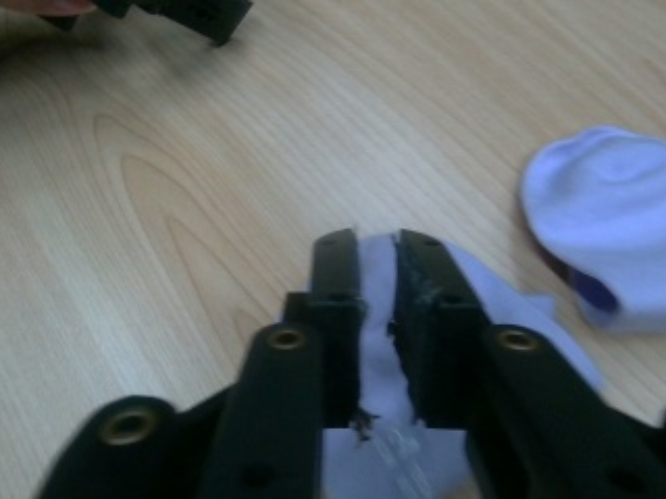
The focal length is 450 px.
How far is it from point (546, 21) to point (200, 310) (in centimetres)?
22.0

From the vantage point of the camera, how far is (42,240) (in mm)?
178

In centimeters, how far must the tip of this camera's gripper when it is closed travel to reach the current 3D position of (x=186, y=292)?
8.5

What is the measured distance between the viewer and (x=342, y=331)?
0.257 feet

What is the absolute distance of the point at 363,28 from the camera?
22.8 centimetres

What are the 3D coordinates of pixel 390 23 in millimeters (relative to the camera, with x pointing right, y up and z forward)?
(29, 115, 229)

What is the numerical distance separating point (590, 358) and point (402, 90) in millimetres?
137

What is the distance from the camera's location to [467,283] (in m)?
0.083

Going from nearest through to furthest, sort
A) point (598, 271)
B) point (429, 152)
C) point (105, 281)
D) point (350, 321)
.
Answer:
point (350, 321)
point (598, 271)
point (105, 281)
point (429, 152)

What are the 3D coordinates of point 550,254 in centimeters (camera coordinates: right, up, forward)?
(8.5, -0.2, 17.7)

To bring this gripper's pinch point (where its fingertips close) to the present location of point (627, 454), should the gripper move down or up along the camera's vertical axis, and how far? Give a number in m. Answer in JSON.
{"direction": "down", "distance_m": 0.016}

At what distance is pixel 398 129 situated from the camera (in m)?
0.201

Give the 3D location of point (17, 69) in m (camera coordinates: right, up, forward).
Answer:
(-0.152, 0.087, 0.216)

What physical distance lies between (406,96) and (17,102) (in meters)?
0.181

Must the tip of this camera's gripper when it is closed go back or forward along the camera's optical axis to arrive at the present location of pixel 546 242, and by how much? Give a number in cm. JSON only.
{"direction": "forward", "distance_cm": 5.2}

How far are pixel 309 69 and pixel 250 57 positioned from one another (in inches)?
1.17

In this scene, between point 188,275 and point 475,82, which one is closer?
point 188,275

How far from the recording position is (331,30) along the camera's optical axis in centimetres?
22.7

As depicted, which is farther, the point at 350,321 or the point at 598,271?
the point at 598,271

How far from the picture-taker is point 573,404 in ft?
0.188

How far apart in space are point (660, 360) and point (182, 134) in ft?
0.683

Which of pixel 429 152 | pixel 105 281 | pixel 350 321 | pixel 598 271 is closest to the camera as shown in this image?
pixel 350 321

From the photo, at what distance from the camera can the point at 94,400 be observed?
0.502 ft

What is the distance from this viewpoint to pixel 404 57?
0.721 feet

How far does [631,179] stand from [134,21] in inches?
9.48

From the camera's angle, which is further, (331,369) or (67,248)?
(67,248)

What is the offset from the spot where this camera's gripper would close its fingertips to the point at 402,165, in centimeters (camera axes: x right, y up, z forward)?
(2.2, 4.2, 8.1)
